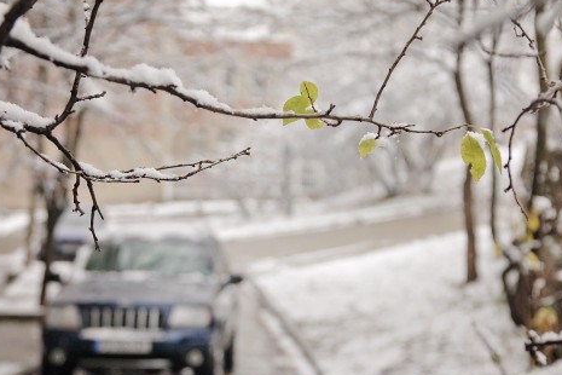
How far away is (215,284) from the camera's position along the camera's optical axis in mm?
9464

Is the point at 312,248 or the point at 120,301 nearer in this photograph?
the point at 120,301

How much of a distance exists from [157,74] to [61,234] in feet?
69.1

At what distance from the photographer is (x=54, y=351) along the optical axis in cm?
843

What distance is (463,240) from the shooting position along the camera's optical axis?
64.1ft

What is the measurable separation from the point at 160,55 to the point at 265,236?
18451 mm

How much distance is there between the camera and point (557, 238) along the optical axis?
307 inches

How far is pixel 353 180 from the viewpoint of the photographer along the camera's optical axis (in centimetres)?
4291

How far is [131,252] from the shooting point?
9.93m

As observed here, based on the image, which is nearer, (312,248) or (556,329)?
(556,329)

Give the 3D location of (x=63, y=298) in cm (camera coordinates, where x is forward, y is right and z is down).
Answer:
(871, -222, 113)

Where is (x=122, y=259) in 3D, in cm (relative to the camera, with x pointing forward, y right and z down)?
(983, -182, 83)

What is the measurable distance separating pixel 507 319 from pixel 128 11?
6.16 m

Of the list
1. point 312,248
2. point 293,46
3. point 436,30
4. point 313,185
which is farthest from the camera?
point 313,185

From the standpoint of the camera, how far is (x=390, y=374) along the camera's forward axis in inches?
363

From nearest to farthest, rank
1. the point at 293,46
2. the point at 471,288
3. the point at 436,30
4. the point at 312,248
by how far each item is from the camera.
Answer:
the point at 471,288
the point at 436,30
the point at 312,248
the point at 293,46

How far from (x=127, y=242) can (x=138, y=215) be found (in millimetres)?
30085

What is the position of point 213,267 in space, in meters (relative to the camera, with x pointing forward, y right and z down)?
(9.90, -0.79, 0.94)

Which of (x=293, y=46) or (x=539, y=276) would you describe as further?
(x=293, y=46)

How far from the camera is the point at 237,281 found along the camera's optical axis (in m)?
9.61

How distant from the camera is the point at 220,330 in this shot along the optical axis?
355 inches

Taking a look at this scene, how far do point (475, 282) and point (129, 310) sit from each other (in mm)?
6940

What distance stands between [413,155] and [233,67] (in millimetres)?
25028
